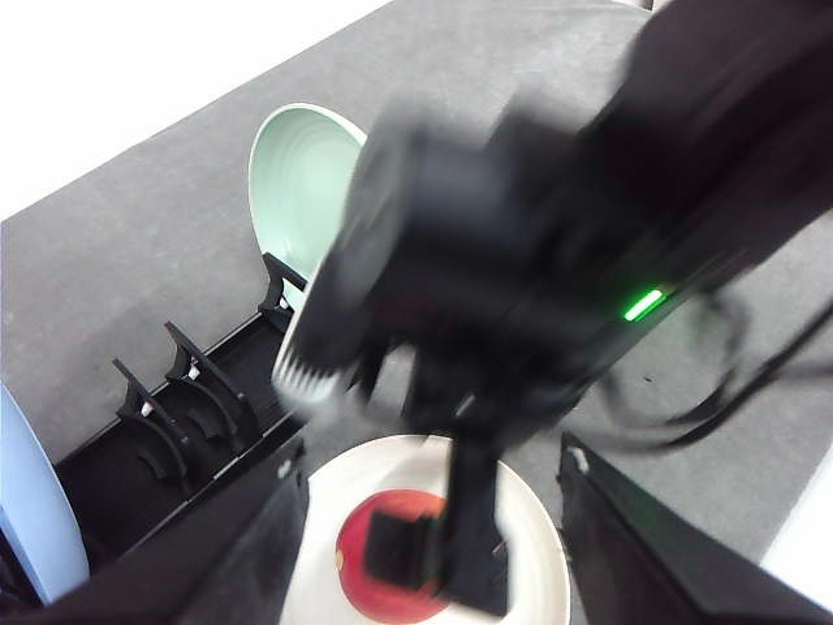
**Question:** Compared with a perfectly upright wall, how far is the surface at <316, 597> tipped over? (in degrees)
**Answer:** 87°

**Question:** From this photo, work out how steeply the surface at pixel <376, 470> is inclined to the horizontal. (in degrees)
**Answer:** 33°

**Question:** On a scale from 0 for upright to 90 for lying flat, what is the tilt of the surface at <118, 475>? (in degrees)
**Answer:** 87°

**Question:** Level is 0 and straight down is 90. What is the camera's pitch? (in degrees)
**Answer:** 52°

